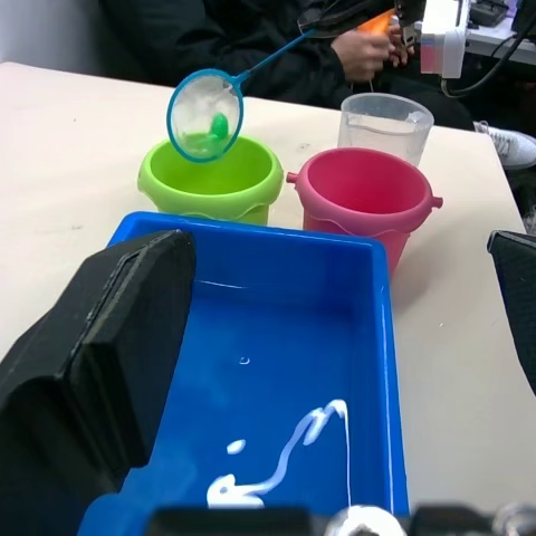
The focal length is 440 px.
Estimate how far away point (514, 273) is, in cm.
9.1
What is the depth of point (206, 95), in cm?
34.4
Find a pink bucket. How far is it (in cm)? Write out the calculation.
Position in the image: (361, 192)
Opposite edges: (303, 167), (416, 227)
Size in the image = sqrt((416 - 303)**2 + (227 - 167)**2) = 128 px
Real size ~ 10.3 cm
Depth = focal length * real size / size in the image = 440 * 10.3 / 128 = 35.4 cm
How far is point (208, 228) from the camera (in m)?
0.306
